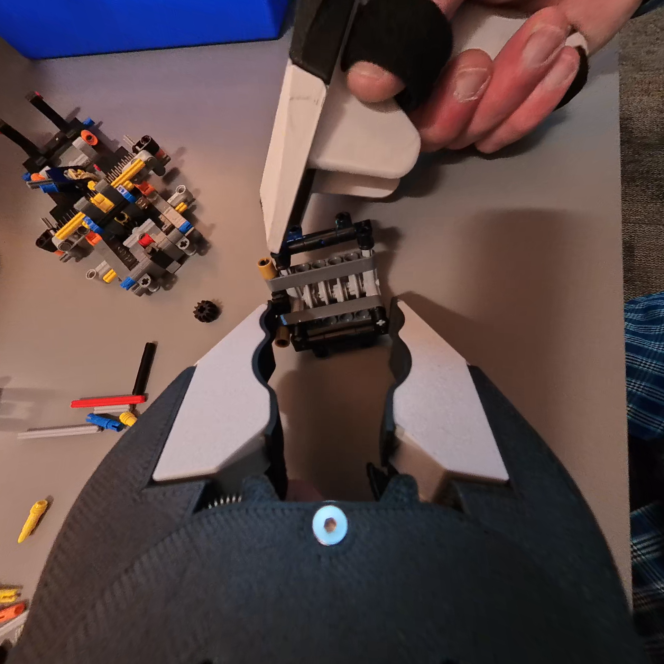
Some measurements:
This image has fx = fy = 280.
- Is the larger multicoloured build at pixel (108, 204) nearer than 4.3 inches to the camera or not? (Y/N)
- N
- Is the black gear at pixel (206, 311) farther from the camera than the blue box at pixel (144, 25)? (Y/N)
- N
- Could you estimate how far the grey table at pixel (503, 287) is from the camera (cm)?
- 14.6 centimetres
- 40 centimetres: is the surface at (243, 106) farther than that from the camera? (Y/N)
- N
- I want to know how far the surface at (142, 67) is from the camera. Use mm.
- 242 millimetres
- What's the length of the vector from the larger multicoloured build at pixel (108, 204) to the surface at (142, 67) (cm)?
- 16.6 centimetres
